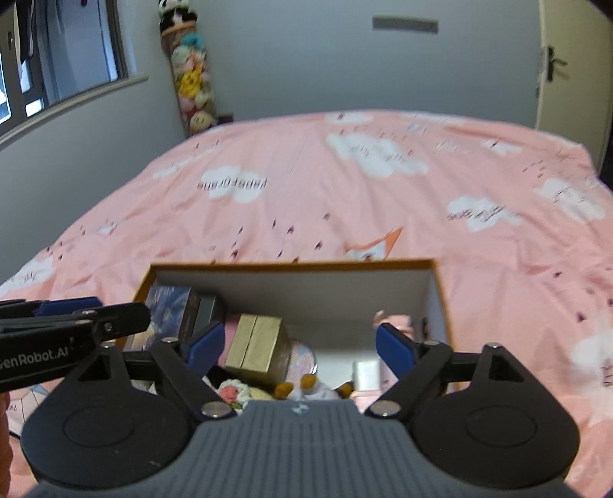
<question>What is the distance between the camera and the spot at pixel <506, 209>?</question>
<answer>44.4 centimetres</answer>
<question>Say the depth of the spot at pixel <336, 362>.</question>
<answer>29.2 centimetres</answer>
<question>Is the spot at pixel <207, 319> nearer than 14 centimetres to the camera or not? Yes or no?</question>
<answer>No</answer>
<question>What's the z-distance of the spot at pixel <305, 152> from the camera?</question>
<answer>63.8 centimetres</answer>
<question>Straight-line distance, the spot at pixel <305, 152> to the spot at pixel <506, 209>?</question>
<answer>45.6 centimetres</answer>
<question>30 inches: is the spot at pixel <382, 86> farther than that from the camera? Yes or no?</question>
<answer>Yes</answer>
